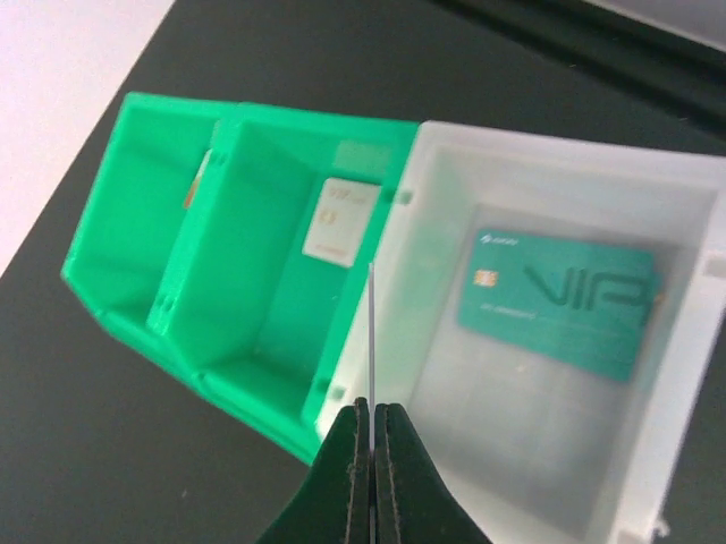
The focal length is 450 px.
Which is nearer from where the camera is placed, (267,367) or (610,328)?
(610,328)

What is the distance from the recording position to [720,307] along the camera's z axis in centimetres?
13.2

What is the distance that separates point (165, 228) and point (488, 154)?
0.278m

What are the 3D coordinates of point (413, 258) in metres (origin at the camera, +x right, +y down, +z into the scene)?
(0.024, -0.006, 0.198)

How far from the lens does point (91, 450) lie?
1.265 feet

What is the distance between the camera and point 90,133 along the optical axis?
0.501 meters

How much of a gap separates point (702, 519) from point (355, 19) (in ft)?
1.188

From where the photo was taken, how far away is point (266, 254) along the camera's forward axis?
29.0 centimetres

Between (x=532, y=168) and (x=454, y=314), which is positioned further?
(x=454, y=314)

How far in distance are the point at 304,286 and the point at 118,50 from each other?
0.370 m

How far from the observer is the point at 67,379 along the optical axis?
42.4cm

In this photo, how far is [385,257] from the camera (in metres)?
0.190

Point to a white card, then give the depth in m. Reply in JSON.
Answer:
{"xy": [342, 221], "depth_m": 0.296}

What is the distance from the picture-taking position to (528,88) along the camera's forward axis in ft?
0.840

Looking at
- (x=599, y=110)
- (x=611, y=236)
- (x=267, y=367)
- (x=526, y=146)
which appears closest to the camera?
(x=526, y=146)

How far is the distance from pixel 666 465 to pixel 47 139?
59.1 centimetres

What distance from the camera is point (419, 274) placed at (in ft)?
0.677

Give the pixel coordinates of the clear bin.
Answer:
(649, 459)

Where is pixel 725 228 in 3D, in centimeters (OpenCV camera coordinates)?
(11.4, -1.4, 13.6)
